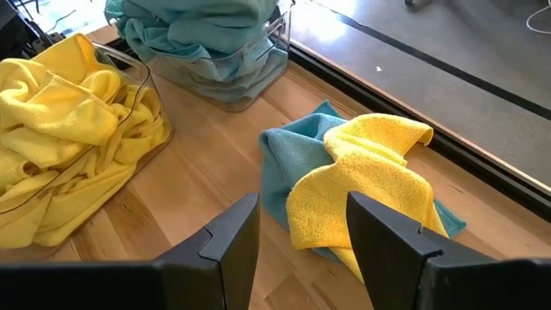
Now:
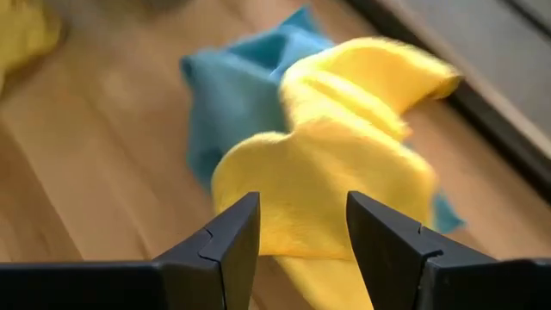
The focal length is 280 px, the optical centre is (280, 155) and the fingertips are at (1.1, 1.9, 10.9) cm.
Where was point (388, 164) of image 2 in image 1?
[398, 177]
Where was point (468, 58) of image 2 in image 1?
[440, 119]
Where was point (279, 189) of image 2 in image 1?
[331, 201]
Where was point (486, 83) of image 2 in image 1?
[457, 133]
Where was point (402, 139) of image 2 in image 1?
[405, 165]
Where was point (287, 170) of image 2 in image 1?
[336, 187]
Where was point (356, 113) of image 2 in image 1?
[373, 152]
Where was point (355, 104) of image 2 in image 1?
[372, 148]
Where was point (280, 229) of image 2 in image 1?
[334, 228]
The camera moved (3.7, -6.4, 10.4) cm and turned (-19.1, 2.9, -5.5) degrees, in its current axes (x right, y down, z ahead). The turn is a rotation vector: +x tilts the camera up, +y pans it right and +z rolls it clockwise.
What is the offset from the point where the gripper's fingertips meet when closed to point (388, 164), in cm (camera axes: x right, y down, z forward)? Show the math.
Same point in image 1: (398, 177)
Lens distortion: small
Corrected for the turn = (398, 177) rotated by (19.1, -2.9, 5.5) degrees = (386, 93)
Parallax in y = 93 − 164 = -71 px
Pixels from centre = 93 − 155 = -62 px
Depth = (focal length × move down − pixels from centre × move ahead) / parallax = (280 × (-6.4) − (-62) × 10.4) / (-71) = (-1792 − (-644.8)) / (-71) = -1147.2 / (-71) = 16.2 cm
Right of the camera = (x − centre x) × depth / focal length = (388 − 280) × 16.2 / 280 = 6.2 cm
Down from the camera = (y − centre y) × depth / focal length = (164 − 155) × 16.2 / 280 = 0.5 cm
Offset = (right, down, depth) − fingertips = (6.2, 0.5, 16.2) − (1.1, 1.9, 10.9) = (5.1, -1.4, 5.3) cm
Between the fingers? no
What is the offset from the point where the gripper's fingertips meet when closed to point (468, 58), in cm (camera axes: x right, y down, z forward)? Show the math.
Same point in image 1: (440, 119)
Lens distortion: small
Corrected for the turn = (440, 119) rotated by (19.1, -2.9, 5.5) degrees = (443, 36)
Parallax in x = 443 − 468 = -25 px
Pixels from centre = 443 − 280 = 163 px
Depth = (focal length × move right − pixels from centre × move ahead) / parallax = (280 × 3.7 − 163 × 10.4) / (-25) = (1036 − 1695.2) / (-25) = -659.2 / (-25) = 26.4 cm
Right of the camera ≈ 17.9 cm
Down from the camera ≈ -9.3 cm
Offset = (right, down, depth) − fingertips = (17.9, -9.3, 26.4) − (1.1, 1.9, 10.9) = (16.8, -11.2, 15.5) cm
Between the fingers? no
